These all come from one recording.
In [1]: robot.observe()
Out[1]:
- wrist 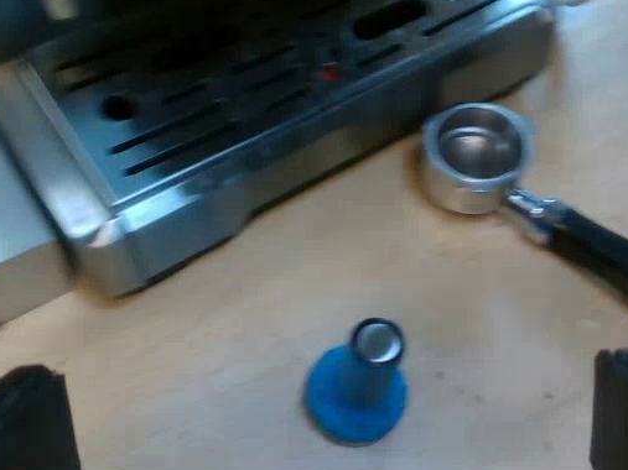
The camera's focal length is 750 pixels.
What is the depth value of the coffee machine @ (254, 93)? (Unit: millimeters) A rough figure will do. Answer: 404
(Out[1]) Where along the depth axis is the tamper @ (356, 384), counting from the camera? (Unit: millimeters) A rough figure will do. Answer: 336
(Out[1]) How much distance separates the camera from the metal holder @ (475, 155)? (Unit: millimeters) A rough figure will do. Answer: 443
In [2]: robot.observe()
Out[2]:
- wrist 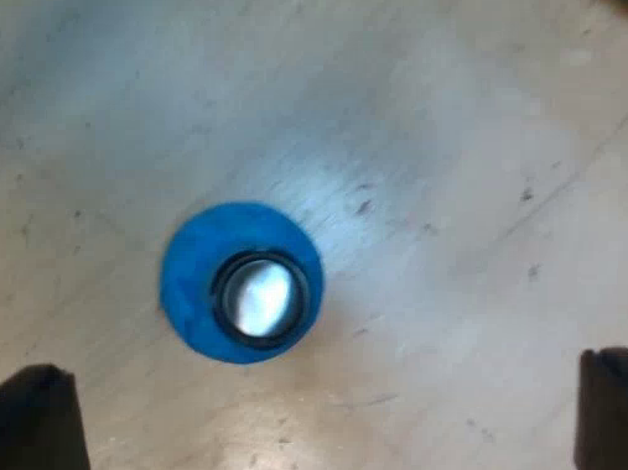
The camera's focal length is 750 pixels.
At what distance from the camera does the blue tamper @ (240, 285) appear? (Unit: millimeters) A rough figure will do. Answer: 170
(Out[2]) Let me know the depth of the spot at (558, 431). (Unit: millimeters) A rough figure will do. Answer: 259
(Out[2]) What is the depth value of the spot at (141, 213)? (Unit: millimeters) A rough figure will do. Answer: 235
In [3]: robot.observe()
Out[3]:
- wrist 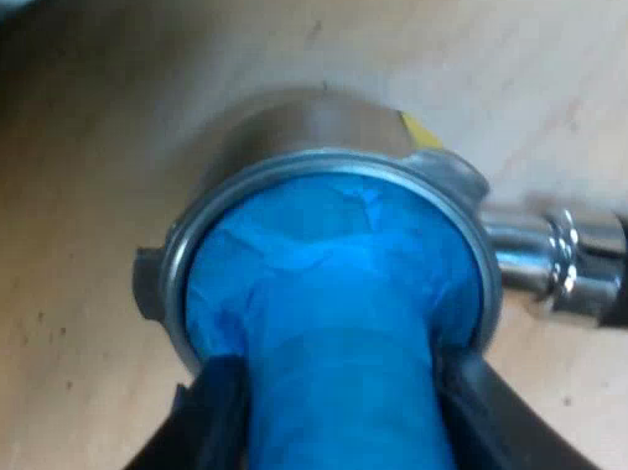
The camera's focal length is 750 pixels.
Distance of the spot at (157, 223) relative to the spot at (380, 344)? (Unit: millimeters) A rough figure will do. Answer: 81
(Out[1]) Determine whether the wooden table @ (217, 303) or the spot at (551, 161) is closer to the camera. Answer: wooden table @ (217, 303)
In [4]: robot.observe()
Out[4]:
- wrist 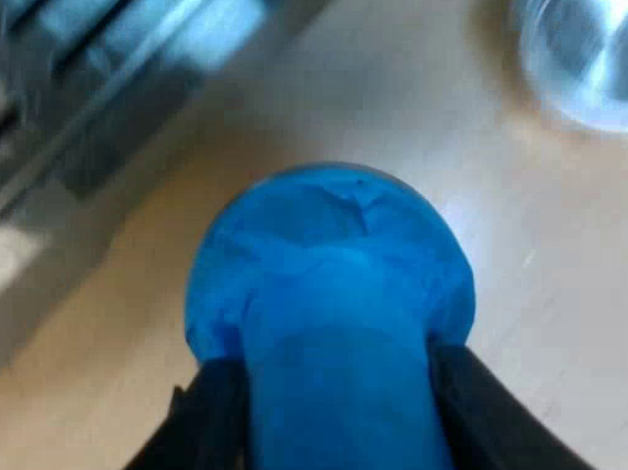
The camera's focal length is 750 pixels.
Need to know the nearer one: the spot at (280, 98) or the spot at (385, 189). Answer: spot at (385, 189)
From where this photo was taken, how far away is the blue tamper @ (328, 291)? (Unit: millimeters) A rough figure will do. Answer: 109
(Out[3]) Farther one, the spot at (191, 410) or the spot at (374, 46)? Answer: spot at (374, 46)
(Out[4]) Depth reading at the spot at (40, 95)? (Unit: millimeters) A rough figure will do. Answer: 193
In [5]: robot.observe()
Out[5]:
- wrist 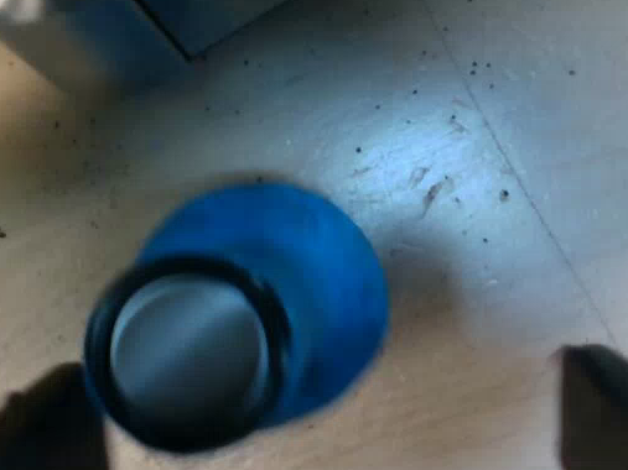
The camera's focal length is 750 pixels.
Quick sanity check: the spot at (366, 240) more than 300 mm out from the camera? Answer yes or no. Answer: no
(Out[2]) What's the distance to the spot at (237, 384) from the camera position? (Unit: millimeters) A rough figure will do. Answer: 239
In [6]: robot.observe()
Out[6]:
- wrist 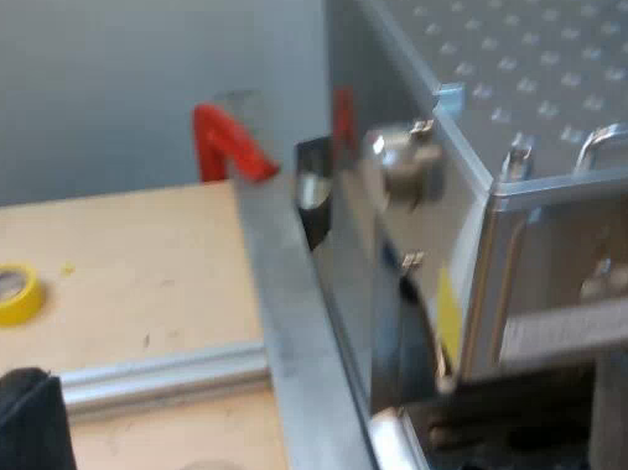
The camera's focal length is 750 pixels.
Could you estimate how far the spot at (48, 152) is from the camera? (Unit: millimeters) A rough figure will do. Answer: 799
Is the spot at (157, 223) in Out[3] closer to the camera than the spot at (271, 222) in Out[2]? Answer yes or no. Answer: yes
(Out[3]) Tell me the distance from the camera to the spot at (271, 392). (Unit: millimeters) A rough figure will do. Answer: 94
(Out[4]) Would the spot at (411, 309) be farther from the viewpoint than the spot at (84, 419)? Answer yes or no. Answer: no
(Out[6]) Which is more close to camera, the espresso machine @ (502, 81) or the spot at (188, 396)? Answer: espresso machine @ (502, 81)
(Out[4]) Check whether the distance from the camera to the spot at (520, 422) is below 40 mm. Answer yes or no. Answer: no
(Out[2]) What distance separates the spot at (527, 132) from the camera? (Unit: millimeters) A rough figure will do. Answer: 259
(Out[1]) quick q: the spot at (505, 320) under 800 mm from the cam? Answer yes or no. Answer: yes
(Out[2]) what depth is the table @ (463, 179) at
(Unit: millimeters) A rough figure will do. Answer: 254
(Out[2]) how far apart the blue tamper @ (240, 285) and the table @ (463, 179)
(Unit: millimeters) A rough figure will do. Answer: 112
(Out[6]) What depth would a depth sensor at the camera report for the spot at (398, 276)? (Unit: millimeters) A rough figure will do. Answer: 418
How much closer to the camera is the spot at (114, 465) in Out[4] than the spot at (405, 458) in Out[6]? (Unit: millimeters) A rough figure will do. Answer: 212
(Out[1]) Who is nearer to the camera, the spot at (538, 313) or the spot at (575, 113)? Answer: spot at (538, 313)
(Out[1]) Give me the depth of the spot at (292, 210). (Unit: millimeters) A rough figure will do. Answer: 435
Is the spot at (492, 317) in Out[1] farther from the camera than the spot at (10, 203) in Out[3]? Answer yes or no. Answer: yes
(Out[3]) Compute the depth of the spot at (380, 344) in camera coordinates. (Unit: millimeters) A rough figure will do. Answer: 97
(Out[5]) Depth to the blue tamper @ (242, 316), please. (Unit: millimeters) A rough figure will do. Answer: 88
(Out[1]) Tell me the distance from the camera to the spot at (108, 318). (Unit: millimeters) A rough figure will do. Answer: 388
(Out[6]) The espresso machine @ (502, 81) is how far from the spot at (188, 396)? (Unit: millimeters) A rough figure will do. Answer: 359
